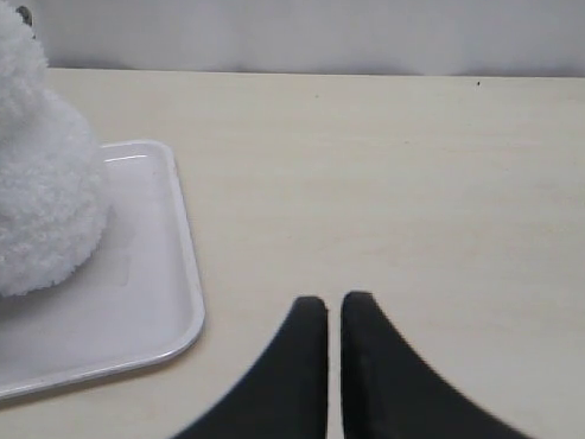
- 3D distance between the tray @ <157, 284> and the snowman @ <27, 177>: 11.3 centimetres
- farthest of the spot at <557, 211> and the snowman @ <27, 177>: the spot at <557, 211>
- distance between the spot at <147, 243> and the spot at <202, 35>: 33.2 centimetres
